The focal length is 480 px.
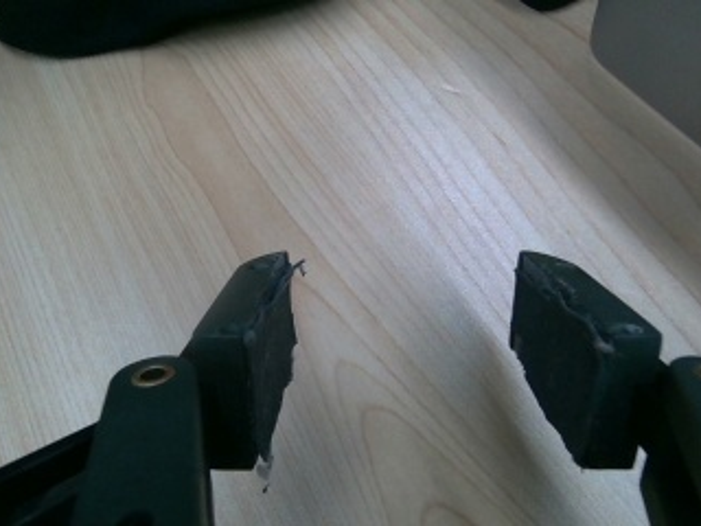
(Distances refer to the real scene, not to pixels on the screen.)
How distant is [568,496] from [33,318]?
0.177 metres

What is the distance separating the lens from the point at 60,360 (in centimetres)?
16.0

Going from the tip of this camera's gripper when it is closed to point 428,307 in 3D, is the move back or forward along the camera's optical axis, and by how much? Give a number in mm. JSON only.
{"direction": "forward", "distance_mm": 28}

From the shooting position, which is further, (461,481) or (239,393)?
(461,481)

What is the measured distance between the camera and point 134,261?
0.166 metres

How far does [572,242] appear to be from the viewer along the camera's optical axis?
13.7cm

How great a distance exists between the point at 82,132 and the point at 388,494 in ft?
0.574

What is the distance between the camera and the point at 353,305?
145 millimetres

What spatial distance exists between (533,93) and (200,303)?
0.425ft

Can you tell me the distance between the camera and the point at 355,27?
17.9cm

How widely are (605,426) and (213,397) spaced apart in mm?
60

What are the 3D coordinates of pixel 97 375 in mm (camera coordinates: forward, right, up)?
(156, -82, -37)

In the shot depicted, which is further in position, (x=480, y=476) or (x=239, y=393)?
(x=480, y=476)

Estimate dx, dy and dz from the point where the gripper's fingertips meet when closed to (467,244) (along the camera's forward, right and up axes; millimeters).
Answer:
(32, 23, 14)

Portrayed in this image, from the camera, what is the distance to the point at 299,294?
15.0 centimetres

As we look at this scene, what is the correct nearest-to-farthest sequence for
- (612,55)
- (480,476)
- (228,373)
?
(228,373), (480,476), (612,55)

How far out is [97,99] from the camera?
19.4 centimetres

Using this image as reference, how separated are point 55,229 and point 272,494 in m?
0.125

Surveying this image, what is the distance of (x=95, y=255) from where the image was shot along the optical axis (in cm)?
17.1

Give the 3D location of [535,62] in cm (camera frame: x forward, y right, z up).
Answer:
(15.9, 6.3, 6.8)

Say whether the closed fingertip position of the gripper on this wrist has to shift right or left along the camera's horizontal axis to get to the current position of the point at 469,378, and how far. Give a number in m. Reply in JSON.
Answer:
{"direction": "right", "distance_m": 0.021}

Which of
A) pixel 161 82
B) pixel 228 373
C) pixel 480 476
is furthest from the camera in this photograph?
pixel 161 82

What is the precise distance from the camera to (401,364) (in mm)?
137

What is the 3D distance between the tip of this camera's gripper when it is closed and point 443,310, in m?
0.032

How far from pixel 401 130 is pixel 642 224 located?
0.080m

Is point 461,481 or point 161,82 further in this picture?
point 161,82

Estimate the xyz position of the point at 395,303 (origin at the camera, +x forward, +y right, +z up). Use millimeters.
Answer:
(143, 14, -12)
